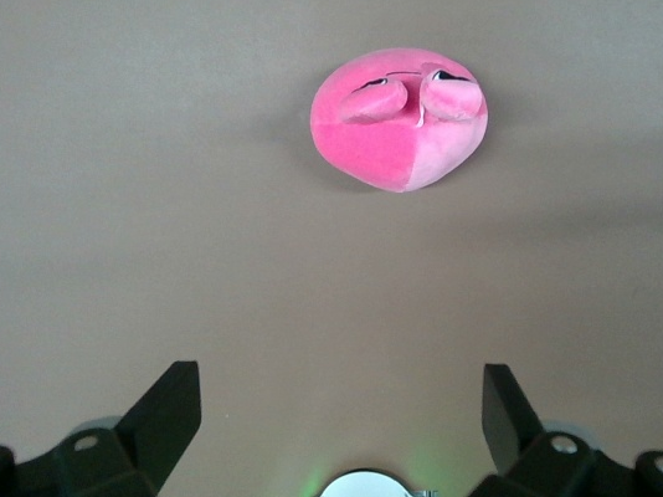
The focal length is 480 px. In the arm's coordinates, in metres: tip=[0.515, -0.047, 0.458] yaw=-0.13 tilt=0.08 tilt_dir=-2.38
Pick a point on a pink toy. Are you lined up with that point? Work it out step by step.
Pink toy: pixel (400, 113)
Going straight down, the gripper lands at: (384, 205)
Offset right in the image: about 0.021 m
Offset up in the image: about 0.109 m
Image right, in the arm's axes = (cos(yaw), sin(yaw)) = (cos(-0.13), sin(-0.13)) = (0.992, -0.130)
Image up, in the arm's axes = (-sin(yaw), cos(yaw)) = (0.130, 0.992)
Move = offset right * image right + offset up * image up = 0.021 * (0.992, -0.130) + 0.109 * (0.130, 0.992) = (0.035, 0.105) m
Target = tip + move = (0.515, -0.047) + (0.035, 0.105) = (0.550, 0.058) m
Distance to move = sqrt(0.035^2 + 0.105^2) = 0.111 m
Lined up (within 0.02 m)? 0.111 >= 0.02, so no
